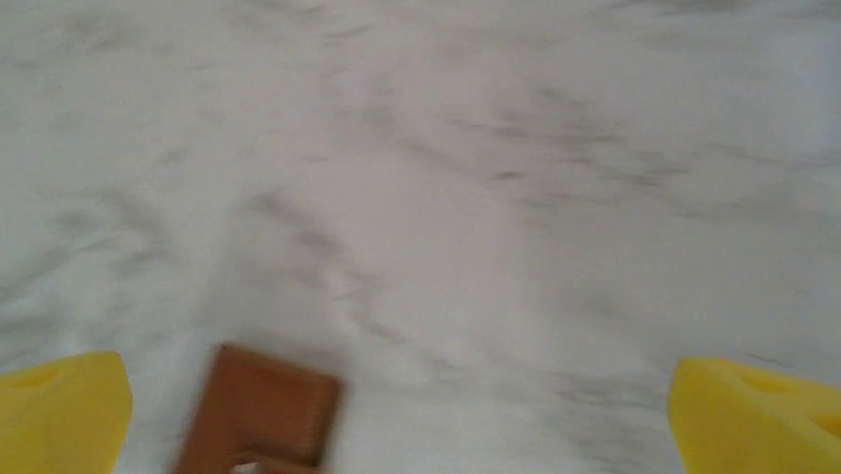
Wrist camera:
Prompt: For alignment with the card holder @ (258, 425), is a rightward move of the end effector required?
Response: No

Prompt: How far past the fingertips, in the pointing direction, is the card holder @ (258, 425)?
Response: 120 mm

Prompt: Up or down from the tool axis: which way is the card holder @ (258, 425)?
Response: Down

